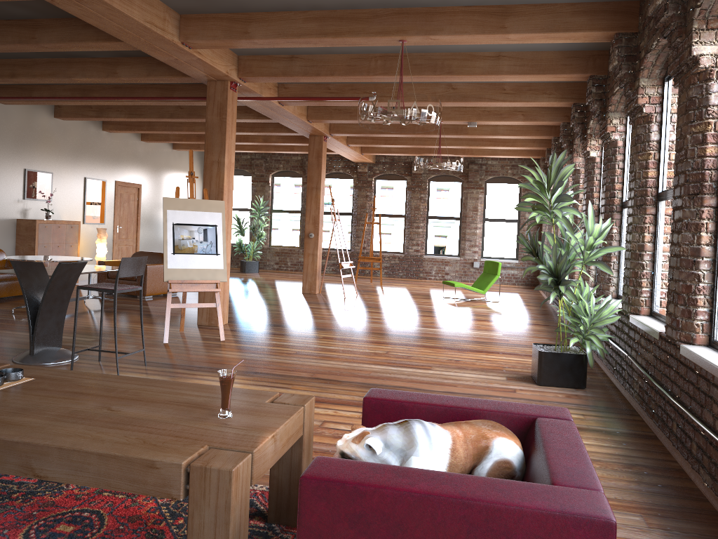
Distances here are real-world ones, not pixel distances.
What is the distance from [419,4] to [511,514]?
16.3ft

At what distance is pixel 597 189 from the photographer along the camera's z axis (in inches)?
319

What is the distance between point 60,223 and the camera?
37.3ft

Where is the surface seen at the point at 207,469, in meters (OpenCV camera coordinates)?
(-0.47, 0.71, 1.94)

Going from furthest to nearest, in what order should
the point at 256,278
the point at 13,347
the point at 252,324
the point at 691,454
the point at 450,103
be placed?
the point at 256,278, the point at 450,103, the point at 252,324, the point at 13,347, the point at 691,454

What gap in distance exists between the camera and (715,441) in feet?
10.5

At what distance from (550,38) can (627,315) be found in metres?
2.58

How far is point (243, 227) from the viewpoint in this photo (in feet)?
55.2

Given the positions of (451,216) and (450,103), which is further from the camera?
(451,216)

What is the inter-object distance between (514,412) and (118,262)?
9561 millimetres

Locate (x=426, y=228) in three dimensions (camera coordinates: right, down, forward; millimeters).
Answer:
(1810, -329, 16617)

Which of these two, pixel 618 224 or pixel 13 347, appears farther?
pixel 618 224

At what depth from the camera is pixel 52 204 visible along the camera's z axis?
11730 mm

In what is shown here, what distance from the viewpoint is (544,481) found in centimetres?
189

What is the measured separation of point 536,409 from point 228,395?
4.14 feet

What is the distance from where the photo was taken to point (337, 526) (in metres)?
1.76

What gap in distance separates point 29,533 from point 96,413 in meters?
0.61

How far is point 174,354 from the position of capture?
607 cm

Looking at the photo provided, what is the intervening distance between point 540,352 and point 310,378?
204 cm

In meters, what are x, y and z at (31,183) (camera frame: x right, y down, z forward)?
(-5.86, -1.03, 11.13)

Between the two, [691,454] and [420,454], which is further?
[691,454]

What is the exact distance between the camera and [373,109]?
18.5ft

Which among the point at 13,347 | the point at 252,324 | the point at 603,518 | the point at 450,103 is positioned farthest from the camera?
the point at 450,103
